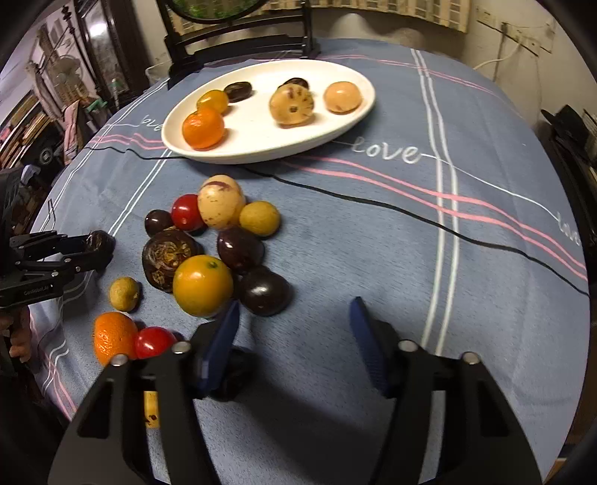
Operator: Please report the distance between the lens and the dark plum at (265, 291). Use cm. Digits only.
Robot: 12.5
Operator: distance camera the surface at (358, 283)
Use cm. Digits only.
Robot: 13.8
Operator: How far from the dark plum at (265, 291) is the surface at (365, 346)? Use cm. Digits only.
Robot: 6.2
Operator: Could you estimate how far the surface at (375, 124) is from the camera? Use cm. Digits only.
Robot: 21.1
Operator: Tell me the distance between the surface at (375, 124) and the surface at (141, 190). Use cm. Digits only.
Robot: 27.4
